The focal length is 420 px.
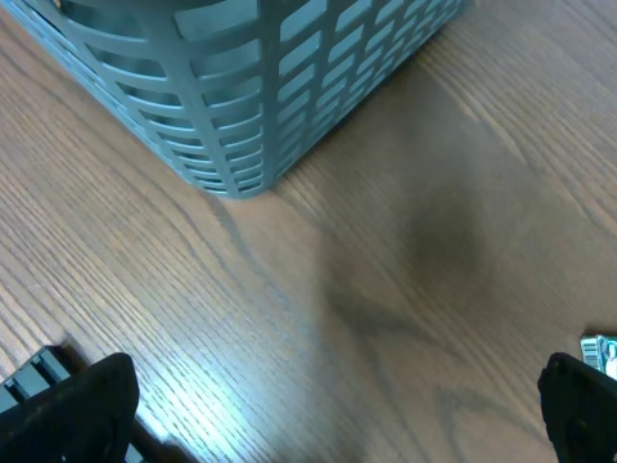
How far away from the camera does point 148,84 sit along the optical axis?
0.166m

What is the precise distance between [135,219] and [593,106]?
0.449 m

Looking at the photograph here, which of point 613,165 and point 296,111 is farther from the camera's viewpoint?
point 613,165

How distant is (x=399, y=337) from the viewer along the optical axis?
1.089 feet

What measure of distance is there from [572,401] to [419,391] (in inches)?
10.32

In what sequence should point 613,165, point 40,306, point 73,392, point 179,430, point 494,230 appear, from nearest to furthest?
point 73,392 < point 179,430 < point 40,306 < point 494,230 < point 613,165

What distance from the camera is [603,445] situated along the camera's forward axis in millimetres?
69

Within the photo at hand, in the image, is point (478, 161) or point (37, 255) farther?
point (478, 161)

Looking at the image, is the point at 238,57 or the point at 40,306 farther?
the point at 40,306

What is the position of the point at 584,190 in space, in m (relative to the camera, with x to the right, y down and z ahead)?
(0.261, -0.038, 0.376)

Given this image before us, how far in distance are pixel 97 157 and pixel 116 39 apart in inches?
9.83

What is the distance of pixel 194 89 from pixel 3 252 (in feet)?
0.877

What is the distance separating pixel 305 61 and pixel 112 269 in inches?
9.39

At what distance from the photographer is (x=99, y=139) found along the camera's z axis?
367mm

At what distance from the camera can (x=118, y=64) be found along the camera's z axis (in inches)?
6.39

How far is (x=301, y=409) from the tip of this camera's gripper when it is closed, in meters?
0.241

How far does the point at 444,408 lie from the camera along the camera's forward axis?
1.044 ft

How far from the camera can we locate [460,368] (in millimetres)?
327

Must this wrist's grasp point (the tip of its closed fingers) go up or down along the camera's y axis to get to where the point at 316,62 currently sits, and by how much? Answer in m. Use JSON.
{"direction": "up", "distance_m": 0.115}

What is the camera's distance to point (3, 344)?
319 millimetres

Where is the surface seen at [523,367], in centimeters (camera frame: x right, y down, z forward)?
(17.7, 11.1, 32.9)

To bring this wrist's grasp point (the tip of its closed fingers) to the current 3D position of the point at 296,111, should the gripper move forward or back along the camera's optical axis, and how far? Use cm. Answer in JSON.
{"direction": "forward", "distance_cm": 14.0}

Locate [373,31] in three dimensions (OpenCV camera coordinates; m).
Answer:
(0.036, -0.111, 0.230)

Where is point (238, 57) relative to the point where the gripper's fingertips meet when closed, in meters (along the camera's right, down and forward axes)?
(-0.031, -0.097, 0.059)

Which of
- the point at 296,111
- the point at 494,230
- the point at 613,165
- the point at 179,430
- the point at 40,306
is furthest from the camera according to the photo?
the point at 613,165

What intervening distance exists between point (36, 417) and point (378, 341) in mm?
284

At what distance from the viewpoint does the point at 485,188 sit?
0.372 m
